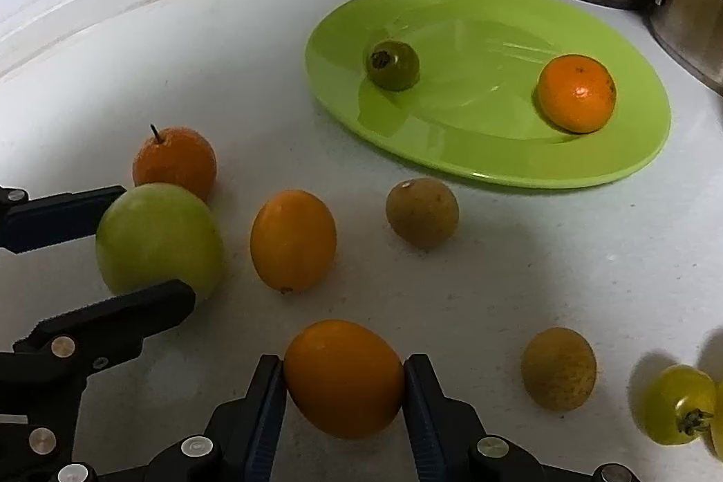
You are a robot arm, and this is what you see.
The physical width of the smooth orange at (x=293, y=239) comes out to 31 millimeters.
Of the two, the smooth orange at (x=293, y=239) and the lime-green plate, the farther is the lime-green plate.
